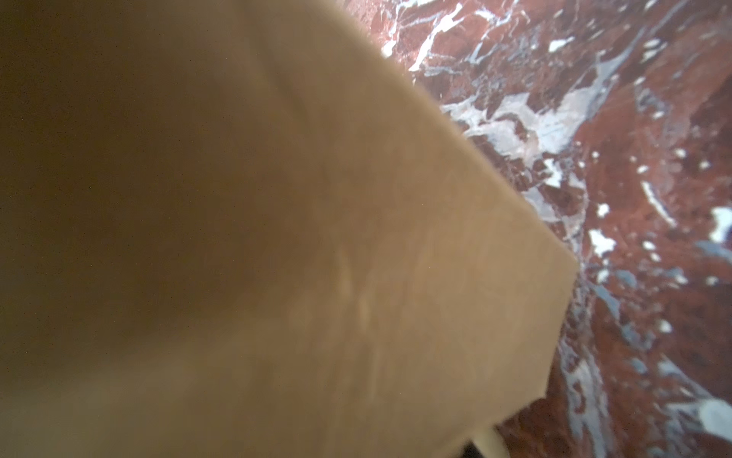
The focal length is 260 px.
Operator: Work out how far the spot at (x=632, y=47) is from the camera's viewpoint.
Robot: Around 0.101 m
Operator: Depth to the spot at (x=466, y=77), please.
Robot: Around 0.149 m
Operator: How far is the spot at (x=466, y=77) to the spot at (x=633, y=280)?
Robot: Around 0.120 m
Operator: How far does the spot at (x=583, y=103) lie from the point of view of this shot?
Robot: Around 0.109 m
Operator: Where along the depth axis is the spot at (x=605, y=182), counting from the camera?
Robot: Around 0.100 m
